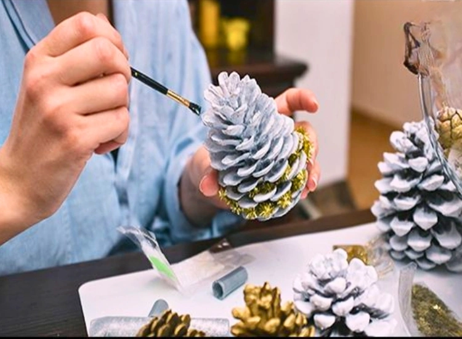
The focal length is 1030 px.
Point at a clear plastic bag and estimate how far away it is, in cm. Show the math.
Position in the image: (188, 267)
Endpoints: (117, 228), (249, 262)
Span in pixels = sqrt((249 - 117)^2 + (262 - 228)^2) = 136 px
Real span ≈ 11.0 cm
Distance from the camera = focal length * real span / span in pixels = 1030 * 11.0 / 136 = 83.3 cm
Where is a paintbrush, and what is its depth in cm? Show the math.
Position in the image: (166, 91)
Endpoints: (130, 68), (200, 111)
Span in pixels = sqrt((200 - 130)^2 + (111 - 68)^2) = 82 px
Real span ≈ 6.4 cm
Distance from the camera = focal length * real span / span in pixels = 1030 * 6.4 / 82 = 80.4 cm
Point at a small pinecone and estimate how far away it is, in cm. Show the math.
Position in the image: (254, 150)
Endpoints: (225, 72), (279, 216)
Span in pixels = sqrt((279 - 225)^2 + (216 - 72)^2) = 154 px
Real span ≈ 11.6 cm
Distance from the camera = focal length * real span / span in pixels = 1030 * 11.6 / 154 = 77.6 cm
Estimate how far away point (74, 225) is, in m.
0.966
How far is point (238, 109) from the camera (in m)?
0.753
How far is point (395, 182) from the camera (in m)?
0.843
